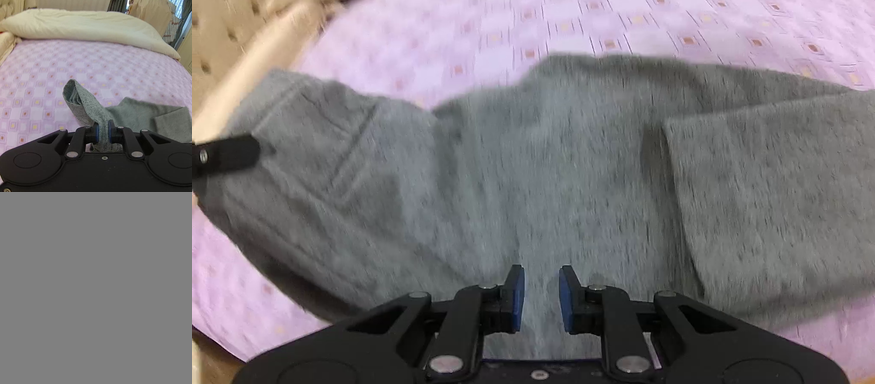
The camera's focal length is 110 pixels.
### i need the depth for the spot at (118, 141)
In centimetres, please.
around 10.2 centimetres

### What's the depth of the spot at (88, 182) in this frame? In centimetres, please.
around 4.2 centimetres

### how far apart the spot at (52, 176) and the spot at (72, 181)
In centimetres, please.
around 1.1 centimetres

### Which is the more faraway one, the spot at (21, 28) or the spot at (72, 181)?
the spot at (21, 28)

